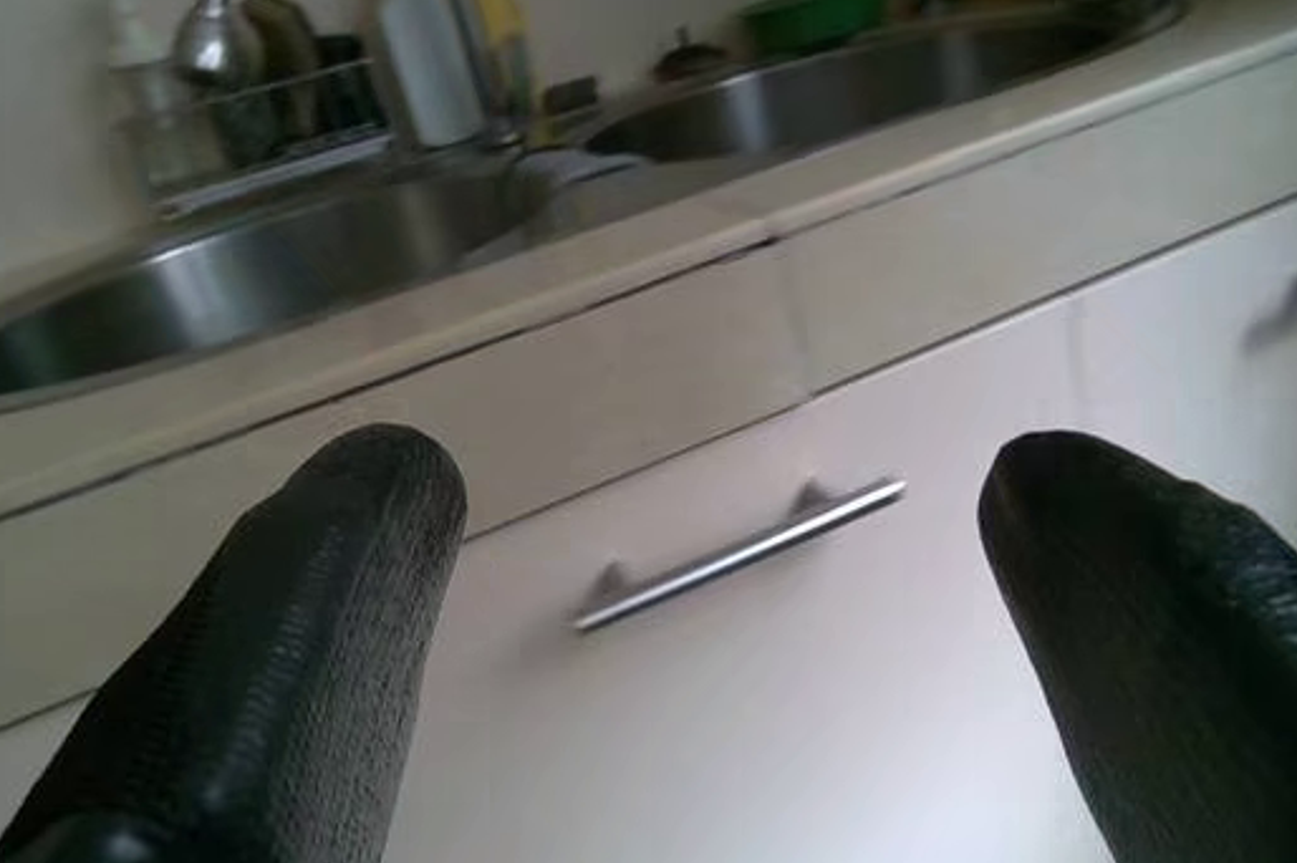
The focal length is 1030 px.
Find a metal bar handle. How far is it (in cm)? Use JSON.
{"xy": [614, 599], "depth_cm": 40.2}
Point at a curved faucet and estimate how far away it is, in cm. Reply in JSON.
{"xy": [210, 56], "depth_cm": 59.2}
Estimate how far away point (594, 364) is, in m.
0.385
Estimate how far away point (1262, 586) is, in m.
0.066
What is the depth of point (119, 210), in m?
0.822
